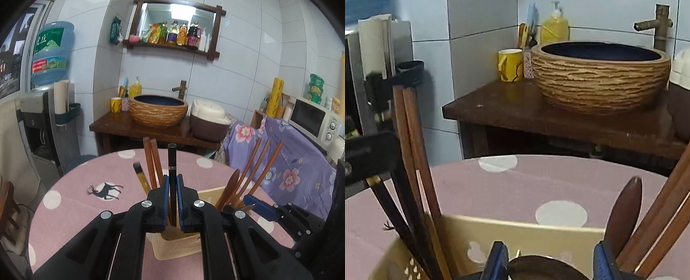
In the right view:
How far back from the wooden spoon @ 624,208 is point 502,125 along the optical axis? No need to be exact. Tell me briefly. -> 65 cm, approximately.
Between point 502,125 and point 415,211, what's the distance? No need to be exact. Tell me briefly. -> Somewhere around 65 cm.
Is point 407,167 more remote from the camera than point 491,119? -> no
